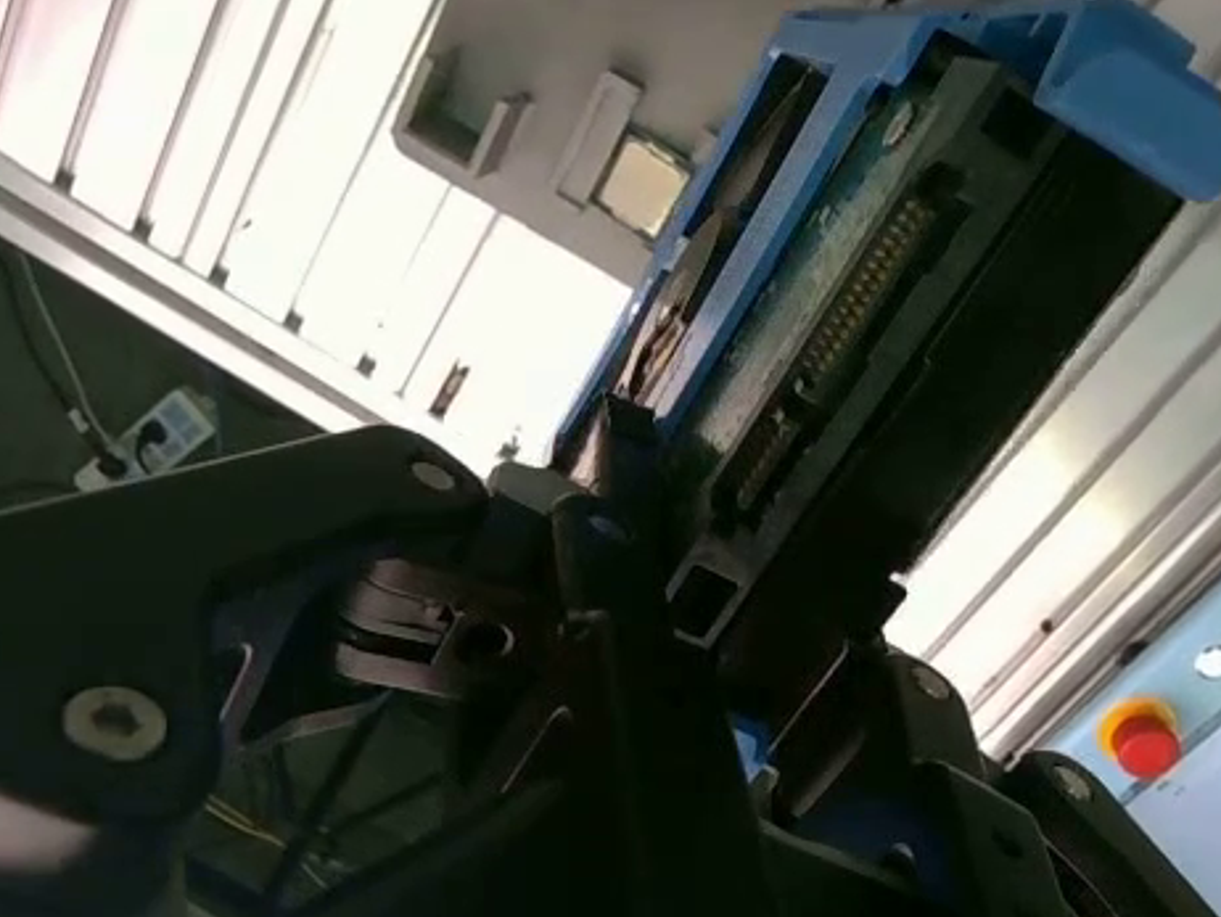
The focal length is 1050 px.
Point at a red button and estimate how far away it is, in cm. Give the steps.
Location: (1148, 746)
Opposite edges: (1131, 718), (1159, 774)
Size in the image = √((1159 - 1131)² + (774 - 718)²) = 63 px
True size ≈ 3.0 cm
Depth = focal length × true size / size in the image = 1050 × 3.0 / 63 = 50.0 cm
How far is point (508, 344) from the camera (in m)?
0.499
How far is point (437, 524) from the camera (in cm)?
10.5
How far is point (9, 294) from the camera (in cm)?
140.0
